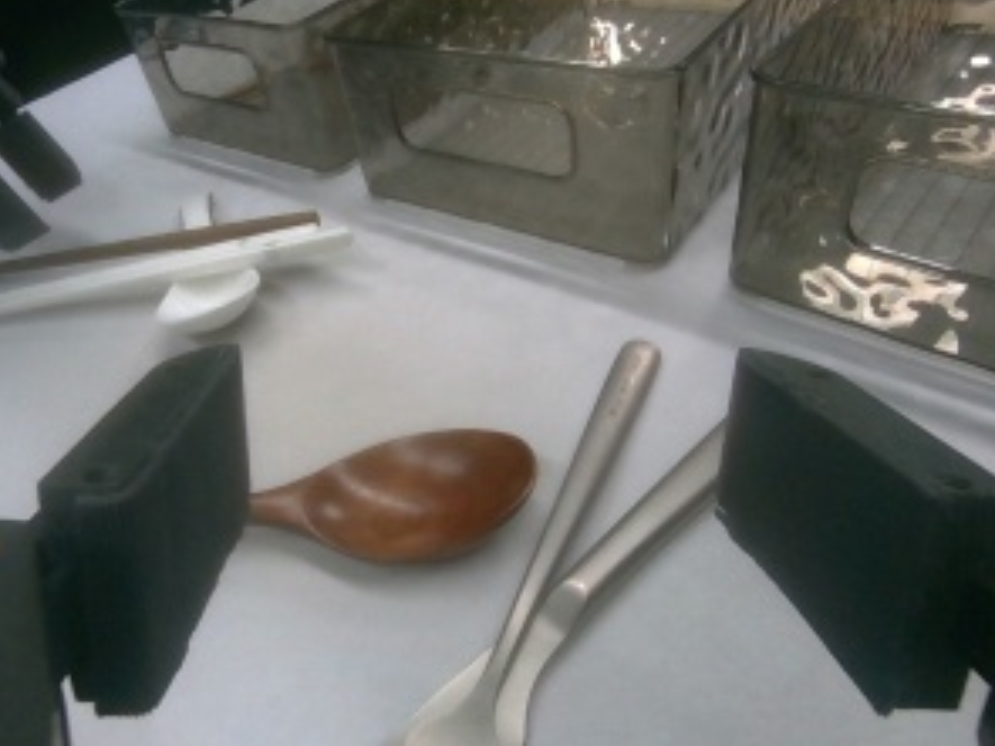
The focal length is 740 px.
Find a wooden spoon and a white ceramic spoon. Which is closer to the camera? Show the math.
Wooden spoon: at (406, 501), depth ≈ 19.5 cm
White ceramic spoon: at (207, 298), depth ≈ 28.8 cm
Depths: 19.5 < 28.8
Closer to the camera: wooden spoon
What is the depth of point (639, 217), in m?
0.264
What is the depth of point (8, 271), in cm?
35.5
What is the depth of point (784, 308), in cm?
24.8
